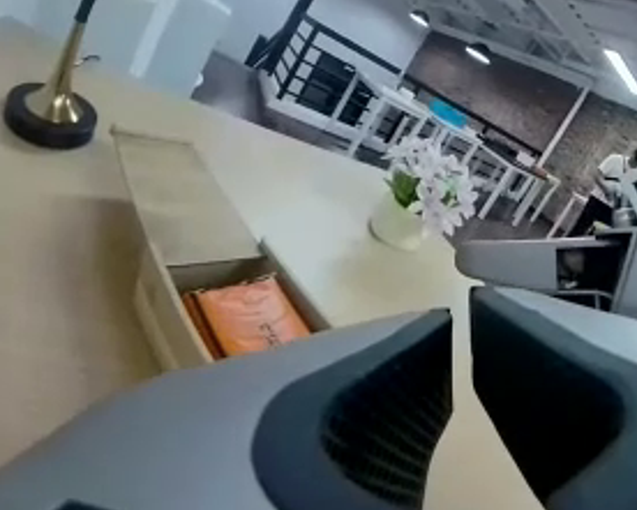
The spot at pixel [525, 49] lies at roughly 3.53 m from the camera.
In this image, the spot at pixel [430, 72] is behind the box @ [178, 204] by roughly 3.94 m.
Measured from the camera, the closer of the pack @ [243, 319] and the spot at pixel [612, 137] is the pack @ [243, 319].
